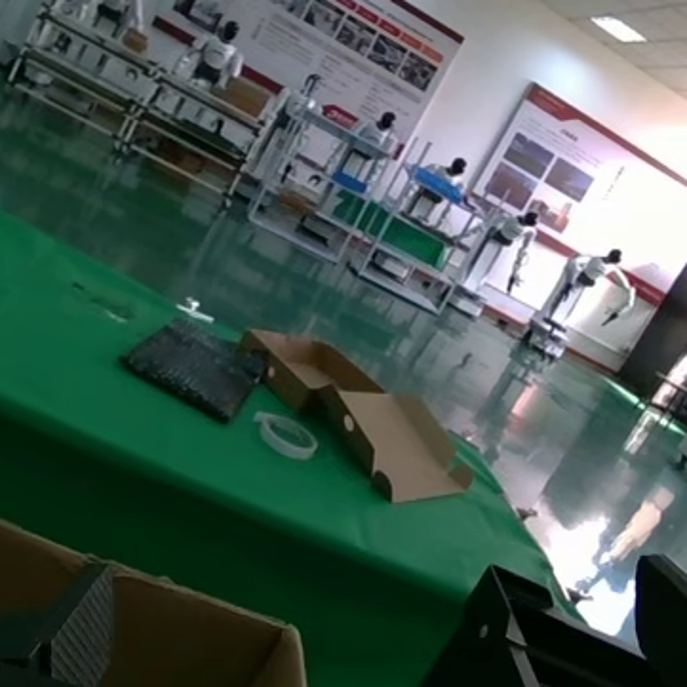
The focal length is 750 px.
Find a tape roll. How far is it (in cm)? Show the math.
Position in the image: (288, 438)
Edges: (260, 424), (314, 451)
Span in the image = √((314 − 260)² + (451 − 424)²) = 60 px
Physical span ≈ 8.8 cm
Distance from the camera = focal length × physical span / span in the image = 750 × 8.8 / 60 = 110.0 cm
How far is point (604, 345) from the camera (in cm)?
801.1
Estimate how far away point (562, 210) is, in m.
8.12
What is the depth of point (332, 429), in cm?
118.4
